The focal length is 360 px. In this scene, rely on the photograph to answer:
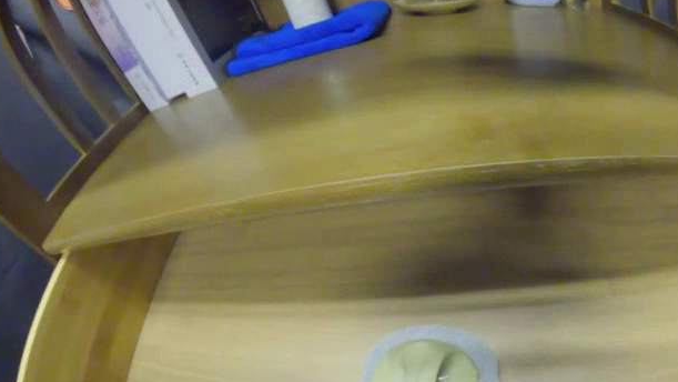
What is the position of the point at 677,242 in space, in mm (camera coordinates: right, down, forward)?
(230, 25, 159)

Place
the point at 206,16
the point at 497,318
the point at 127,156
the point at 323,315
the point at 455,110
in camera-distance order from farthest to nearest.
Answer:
the point at 206,16
the point at 127,156
the point at 323,315
the point at 497,318
the point at 455,110

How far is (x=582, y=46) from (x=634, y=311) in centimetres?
20.9

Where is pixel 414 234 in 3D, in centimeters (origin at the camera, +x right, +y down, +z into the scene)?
(5.2, 3.4, 24.2)

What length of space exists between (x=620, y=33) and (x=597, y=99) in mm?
192

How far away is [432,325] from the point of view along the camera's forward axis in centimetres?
18.5

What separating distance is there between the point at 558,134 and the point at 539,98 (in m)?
0.035

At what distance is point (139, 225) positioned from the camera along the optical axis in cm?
16.4

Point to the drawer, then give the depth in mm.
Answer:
(242,342), 219 mm

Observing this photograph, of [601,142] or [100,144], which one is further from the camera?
[100,144]

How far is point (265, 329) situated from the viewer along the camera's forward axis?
0.727 ft

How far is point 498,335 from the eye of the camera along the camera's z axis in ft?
0.545

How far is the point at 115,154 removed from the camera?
0.276 m

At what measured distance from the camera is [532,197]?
0.770 ft

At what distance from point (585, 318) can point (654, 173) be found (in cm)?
11.1

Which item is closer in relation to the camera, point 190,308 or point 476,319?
point 476,319

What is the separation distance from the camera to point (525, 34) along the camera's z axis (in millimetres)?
222

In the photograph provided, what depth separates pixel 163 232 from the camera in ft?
0.529
